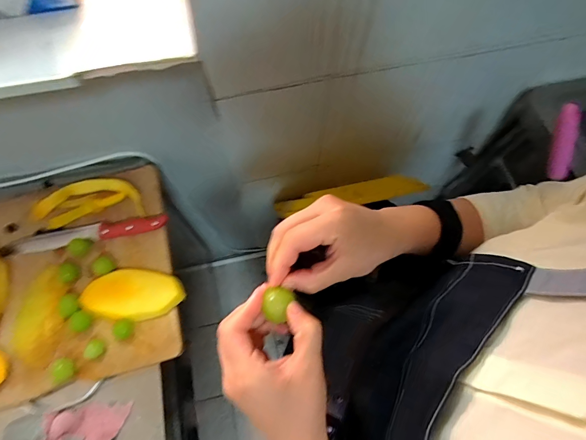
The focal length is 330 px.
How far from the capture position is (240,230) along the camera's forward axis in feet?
3.63

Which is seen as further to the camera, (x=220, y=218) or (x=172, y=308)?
(x=220, y=218)

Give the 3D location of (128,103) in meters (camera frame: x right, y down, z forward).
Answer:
(-0.286, -0.203, 0.566)

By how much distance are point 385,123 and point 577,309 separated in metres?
0.72

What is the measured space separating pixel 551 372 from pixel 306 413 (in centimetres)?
15.6

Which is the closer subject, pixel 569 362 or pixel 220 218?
pixel 569 362

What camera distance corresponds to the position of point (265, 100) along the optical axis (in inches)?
22.76

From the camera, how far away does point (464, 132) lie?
0.86 metres

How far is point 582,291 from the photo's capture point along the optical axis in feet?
0.64

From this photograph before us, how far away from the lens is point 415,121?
0.85m

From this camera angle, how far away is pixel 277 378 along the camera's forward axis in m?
0.24

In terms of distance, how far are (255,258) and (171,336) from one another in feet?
2.86

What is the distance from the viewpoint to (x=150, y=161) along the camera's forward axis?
2.078ft

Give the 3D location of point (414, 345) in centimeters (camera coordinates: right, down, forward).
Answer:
(9.8, 10.1, 26.3)

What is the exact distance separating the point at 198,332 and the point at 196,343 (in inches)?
1.52

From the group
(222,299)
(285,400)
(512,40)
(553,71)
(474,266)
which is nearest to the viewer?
(285,400)

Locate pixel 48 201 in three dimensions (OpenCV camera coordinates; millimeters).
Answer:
(-420, -33, 561)

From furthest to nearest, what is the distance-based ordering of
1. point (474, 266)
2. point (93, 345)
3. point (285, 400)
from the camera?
point (93, 345), point (474, 266), point (285, 400)

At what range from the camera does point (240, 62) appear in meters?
0.50

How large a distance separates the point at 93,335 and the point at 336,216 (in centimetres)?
45.6

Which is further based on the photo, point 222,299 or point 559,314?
point 222,299

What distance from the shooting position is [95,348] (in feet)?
1.57

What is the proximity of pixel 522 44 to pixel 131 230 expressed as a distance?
30.42 inches
